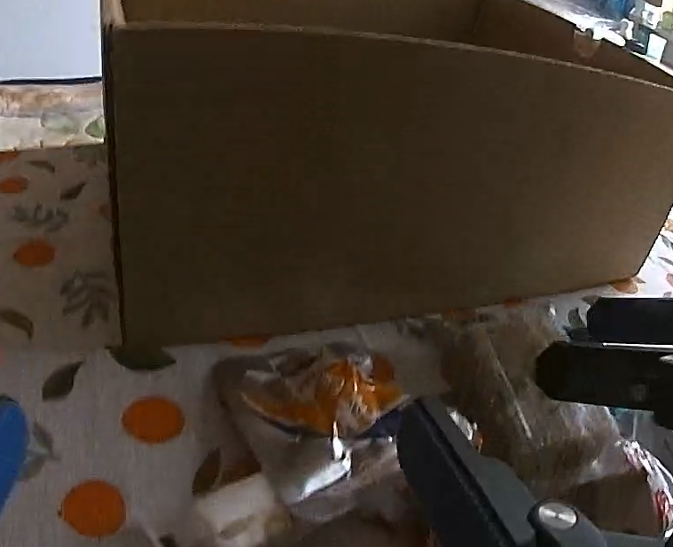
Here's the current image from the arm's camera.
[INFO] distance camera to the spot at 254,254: 0.185 m
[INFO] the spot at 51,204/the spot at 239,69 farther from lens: the spot at 51,204
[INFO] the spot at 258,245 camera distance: 0.183 m
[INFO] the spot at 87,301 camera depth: 0.211 m
